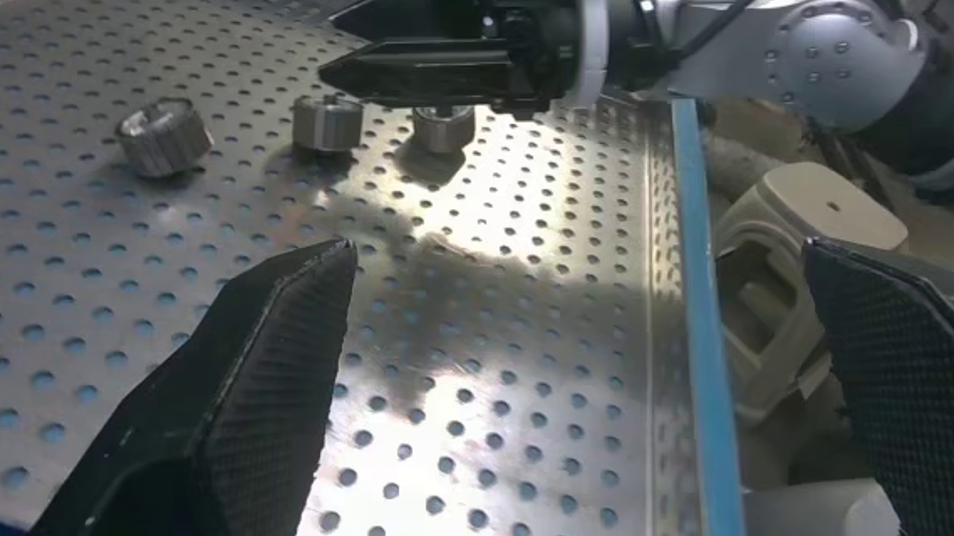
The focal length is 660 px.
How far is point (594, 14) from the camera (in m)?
0.285
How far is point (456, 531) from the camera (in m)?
0.213
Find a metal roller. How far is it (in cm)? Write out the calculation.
Pixel: (165, 138)
Edges: (128, 157), (202, 120)
Span in the image = √((202 − 128)² + (157 − 120)²) = 83 px
Actual span ≈ 3.5 cm
Distance = focal length × actual span ÷ span in the image = 660 × 3.5 ÷ 83 = 27.8 cm
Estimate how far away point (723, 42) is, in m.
0.289
